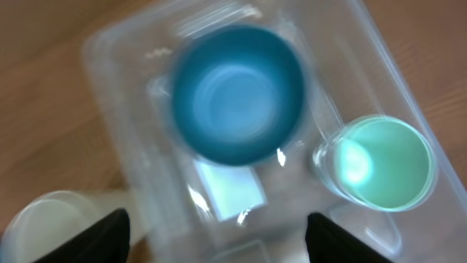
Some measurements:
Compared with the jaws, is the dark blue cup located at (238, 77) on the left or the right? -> Right.
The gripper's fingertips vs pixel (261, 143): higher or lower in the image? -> Lower.
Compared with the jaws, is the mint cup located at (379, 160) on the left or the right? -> Right.
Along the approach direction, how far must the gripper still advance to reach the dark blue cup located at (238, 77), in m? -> 0.276 m.
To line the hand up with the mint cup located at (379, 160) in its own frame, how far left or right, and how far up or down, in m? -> Right 0.170 m, down 0.072 m.
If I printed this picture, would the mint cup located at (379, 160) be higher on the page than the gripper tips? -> Yes.
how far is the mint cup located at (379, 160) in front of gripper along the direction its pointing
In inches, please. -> 6.1 in.
